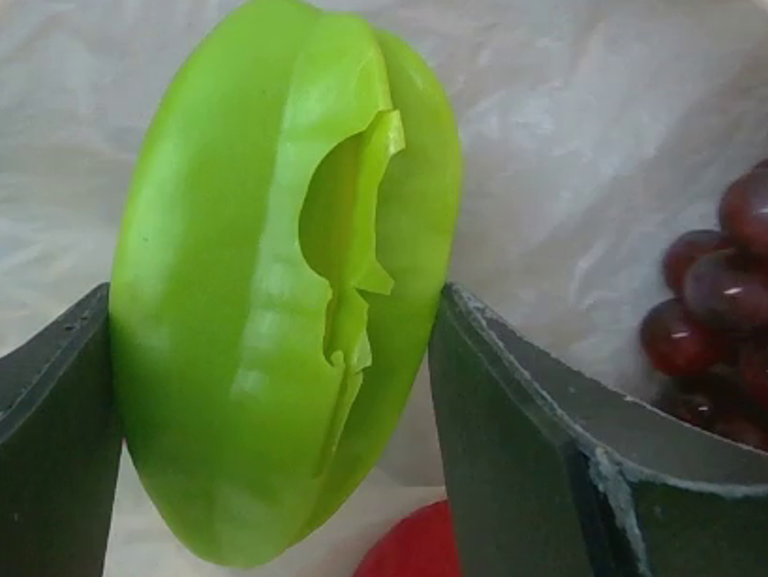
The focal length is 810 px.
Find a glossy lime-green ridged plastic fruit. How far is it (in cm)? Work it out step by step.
Position in the image: (290, 217)
Opposite edges: (198, 555), (347, 16)
Size in pixels = sqrt((347 - 198)^2 + (555 - 16)^2) = 559 px
Real size ≈ 9.0 cm
Distance = focal length * real size / size in pixels = 810 * 9.0 / 559 = 13.0 cm
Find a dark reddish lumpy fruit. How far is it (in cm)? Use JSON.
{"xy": [765, 203], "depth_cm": 17.8}
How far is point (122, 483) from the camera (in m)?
0.204
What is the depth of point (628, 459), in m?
0.069
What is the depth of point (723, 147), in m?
0.226
